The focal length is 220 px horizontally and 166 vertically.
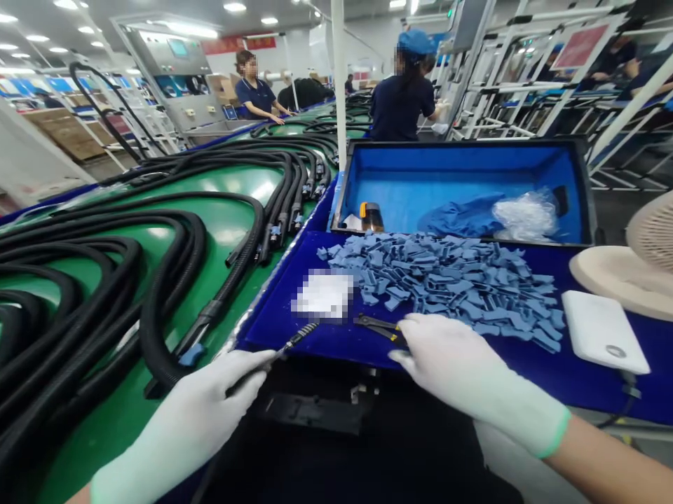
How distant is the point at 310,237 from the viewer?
601mm

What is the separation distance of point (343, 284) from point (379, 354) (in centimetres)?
15.8

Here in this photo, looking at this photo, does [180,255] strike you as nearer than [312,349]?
No

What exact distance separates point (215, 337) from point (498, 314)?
0.540 m

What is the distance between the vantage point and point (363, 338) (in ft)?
1.208

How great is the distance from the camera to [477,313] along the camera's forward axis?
0.372 m

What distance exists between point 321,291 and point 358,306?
8.4 cm

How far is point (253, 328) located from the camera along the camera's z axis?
0.402 m

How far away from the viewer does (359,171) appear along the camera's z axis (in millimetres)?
823

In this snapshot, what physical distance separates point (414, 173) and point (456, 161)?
0.452ft

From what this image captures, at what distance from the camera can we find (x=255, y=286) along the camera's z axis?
1.794 ft

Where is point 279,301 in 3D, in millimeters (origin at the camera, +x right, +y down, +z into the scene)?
(-115, 130, 437)

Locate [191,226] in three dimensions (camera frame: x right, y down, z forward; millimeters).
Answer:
(-513, -121, 760)

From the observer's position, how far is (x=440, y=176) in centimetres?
81.6

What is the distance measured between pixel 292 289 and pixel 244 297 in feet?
0.485

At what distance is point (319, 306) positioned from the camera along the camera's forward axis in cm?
39.1

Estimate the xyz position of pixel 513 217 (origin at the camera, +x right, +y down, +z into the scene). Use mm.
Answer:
(497, -128, 635)

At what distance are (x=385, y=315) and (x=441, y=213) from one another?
520 millimetres

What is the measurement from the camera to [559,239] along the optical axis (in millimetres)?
607
